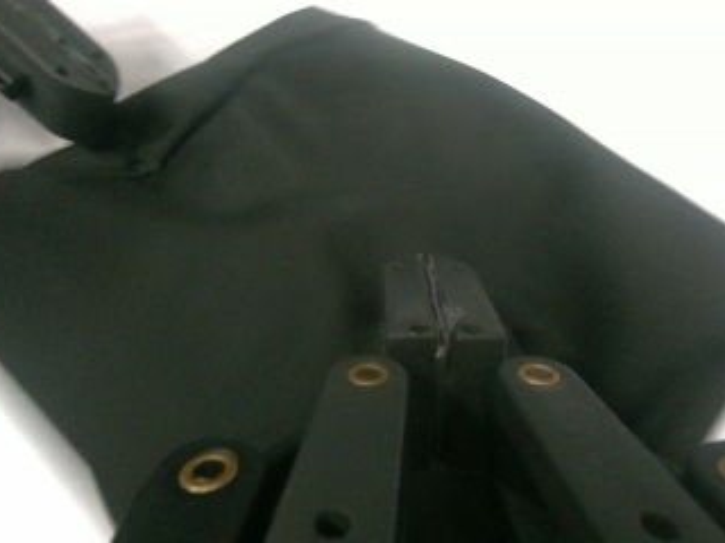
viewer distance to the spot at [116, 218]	179 mm
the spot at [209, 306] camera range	152 mm
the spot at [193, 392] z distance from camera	133 mm
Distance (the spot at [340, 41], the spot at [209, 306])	125 mm
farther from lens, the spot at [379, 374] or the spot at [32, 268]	the spot at [32, 268]
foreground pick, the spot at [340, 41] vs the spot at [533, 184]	the spot at [533, 184]
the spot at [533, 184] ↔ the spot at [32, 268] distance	176 mm
